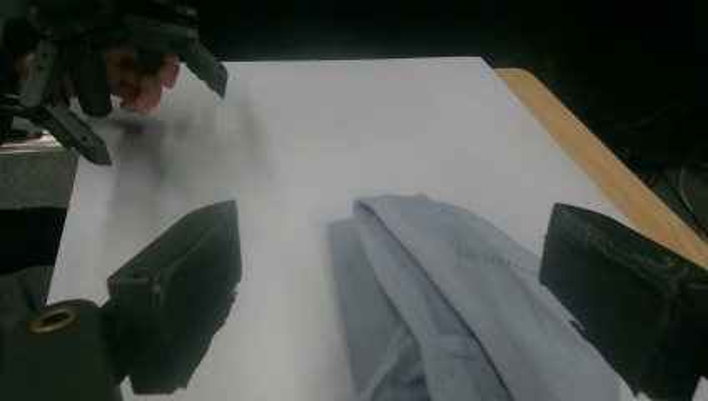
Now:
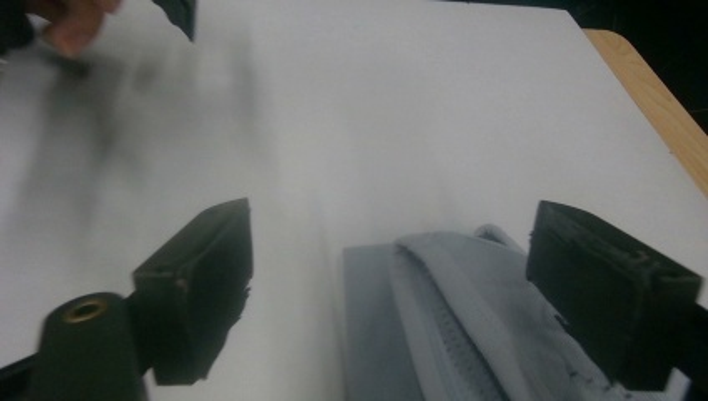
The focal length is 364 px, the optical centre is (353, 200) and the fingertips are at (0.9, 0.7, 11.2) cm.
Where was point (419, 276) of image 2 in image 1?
[378, 225]
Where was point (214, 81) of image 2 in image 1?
[227, 128]
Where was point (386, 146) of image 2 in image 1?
[352, 162]
